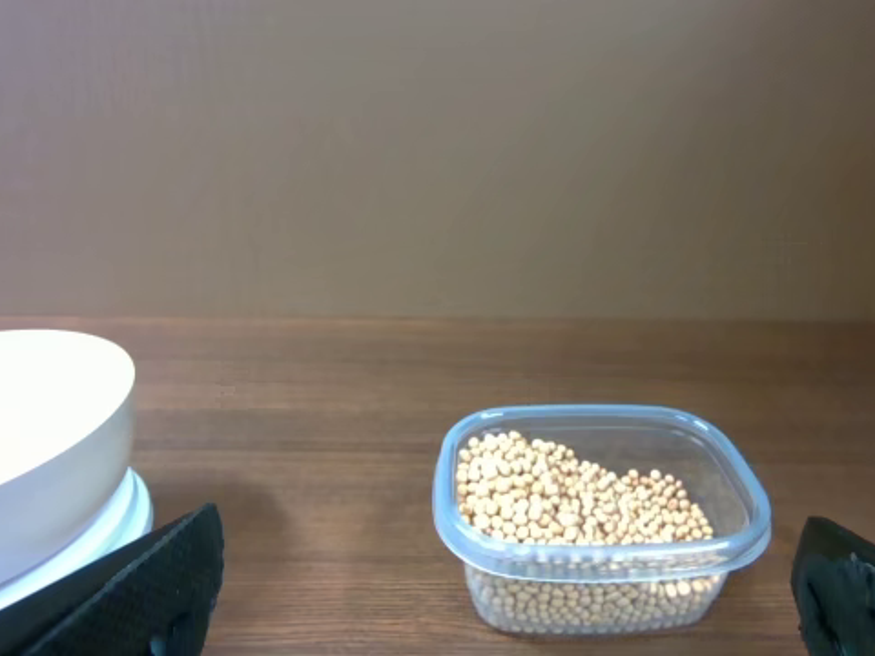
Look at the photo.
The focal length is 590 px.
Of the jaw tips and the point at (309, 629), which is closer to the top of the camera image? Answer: the jaw tips
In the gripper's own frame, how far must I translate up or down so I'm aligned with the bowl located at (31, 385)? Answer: 10.0 cm down
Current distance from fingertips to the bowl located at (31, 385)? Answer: 36.9 cm
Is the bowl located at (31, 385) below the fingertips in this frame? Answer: no
